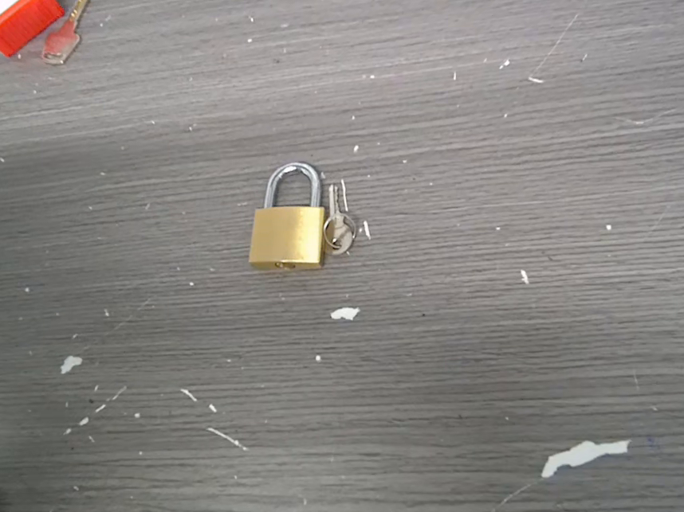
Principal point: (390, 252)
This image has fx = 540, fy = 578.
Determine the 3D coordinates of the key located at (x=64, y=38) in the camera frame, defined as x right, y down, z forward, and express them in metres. (-0.185, -0.134, 0.333)
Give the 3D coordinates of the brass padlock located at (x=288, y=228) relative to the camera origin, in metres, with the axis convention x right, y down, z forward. (-0.036, -0.018, 0.255)
